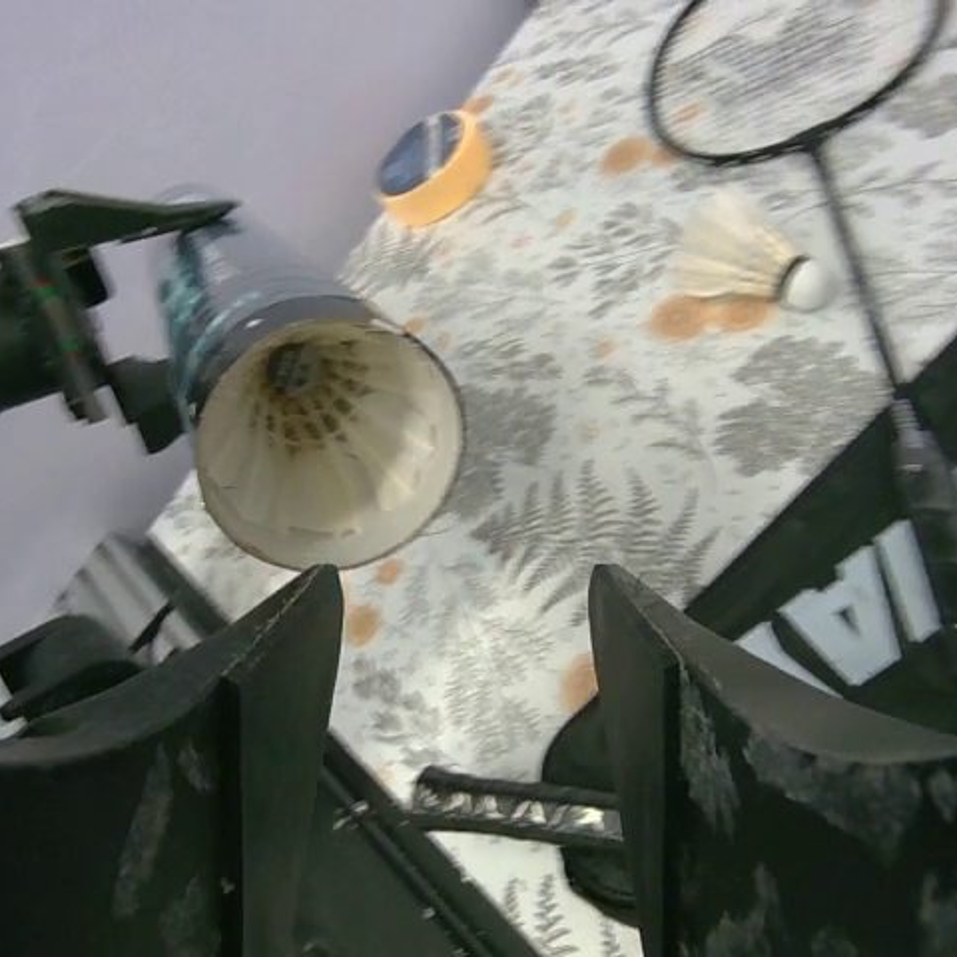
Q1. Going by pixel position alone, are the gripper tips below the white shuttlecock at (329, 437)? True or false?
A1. True

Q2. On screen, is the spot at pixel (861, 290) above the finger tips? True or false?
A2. True

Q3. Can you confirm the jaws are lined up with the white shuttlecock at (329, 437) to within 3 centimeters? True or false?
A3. False

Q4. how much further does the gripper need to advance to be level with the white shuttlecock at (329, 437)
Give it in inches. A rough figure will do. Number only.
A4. 3

